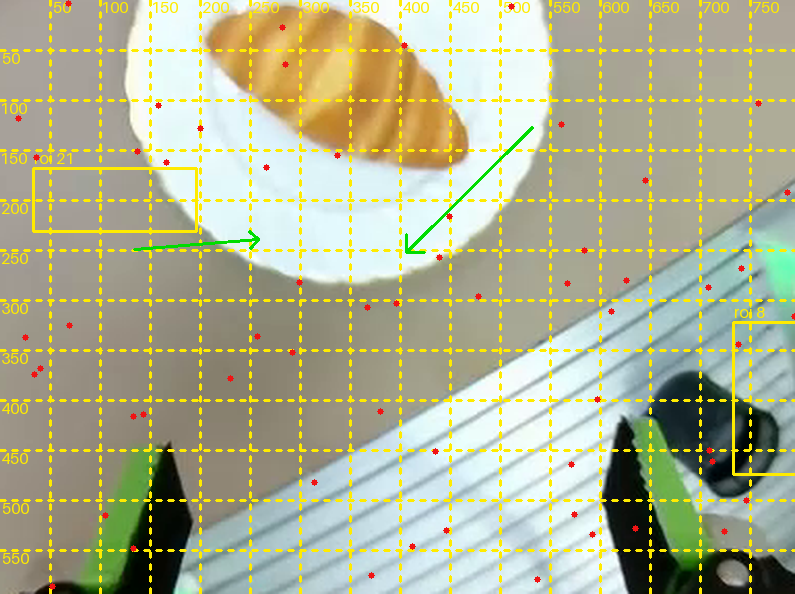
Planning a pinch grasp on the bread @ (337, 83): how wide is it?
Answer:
roughly 2.6 in
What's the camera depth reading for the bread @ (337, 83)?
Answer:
roughly 13.8 in
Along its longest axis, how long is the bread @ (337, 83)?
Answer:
roughly 5.1 in
